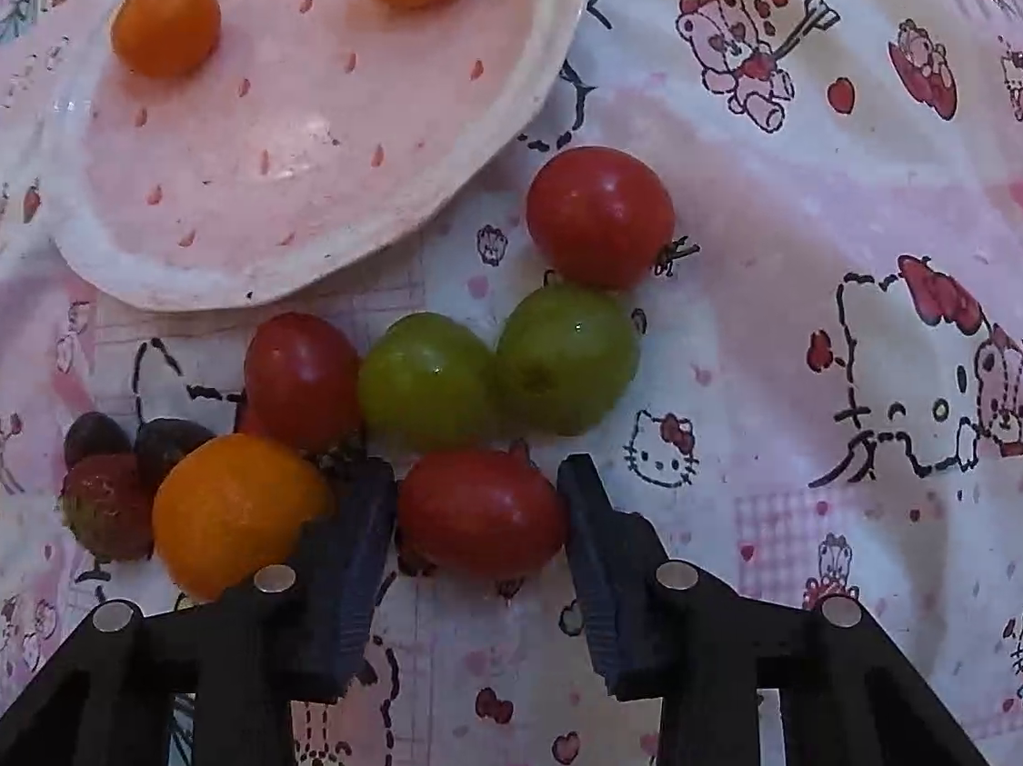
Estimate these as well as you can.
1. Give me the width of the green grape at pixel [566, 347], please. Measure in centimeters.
3 cm.
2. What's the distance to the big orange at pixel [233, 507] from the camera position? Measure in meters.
0.10 m.
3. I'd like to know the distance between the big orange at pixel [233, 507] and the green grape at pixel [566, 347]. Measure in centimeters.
8 cm.
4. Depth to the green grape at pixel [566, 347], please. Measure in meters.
0.11 m.
